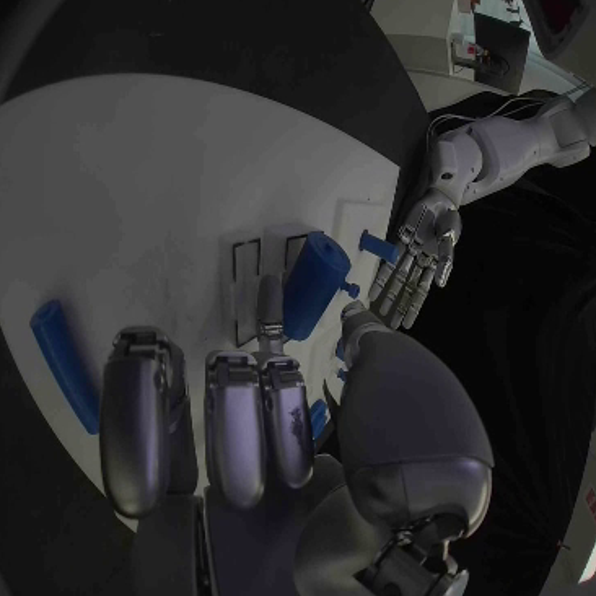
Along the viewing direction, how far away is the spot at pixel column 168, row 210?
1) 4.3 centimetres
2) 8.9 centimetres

2) 8.9 centimetres

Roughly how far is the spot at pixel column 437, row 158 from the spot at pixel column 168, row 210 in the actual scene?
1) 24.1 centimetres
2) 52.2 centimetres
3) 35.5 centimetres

3) 35.5 centimetres

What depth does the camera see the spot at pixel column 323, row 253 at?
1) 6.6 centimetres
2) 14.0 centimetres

2) 14.0 centimetres

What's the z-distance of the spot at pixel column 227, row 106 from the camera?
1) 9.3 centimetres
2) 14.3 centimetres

1) 9.3 centimetres

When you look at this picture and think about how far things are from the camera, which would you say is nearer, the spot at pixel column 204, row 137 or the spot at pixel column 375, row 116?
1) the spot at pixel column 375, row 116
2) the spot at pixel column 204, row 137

2) the spot at pixel column 204, row 137

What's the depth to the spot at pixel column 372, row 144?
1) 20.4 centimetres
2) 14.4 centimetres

1) 20.4 centimetres

